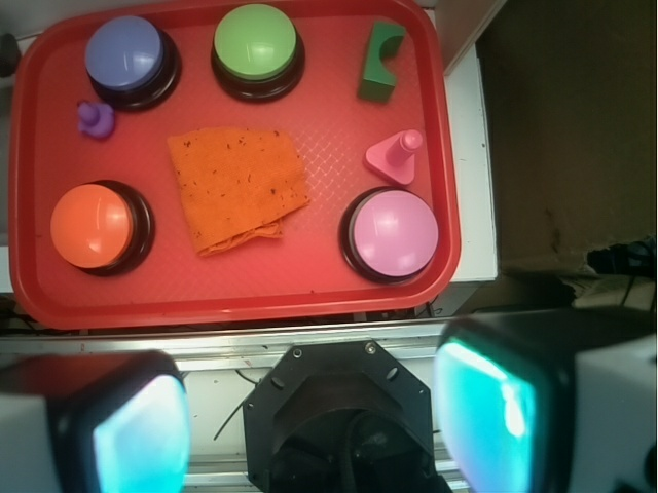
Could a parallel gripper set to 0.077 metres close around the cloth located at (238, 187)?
no
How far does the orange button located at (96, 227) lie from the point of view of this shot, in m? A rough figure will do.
0.26
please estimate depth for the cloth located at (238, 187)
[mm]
294
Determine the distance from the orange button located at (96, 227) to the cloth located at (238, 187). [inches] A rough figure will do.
5
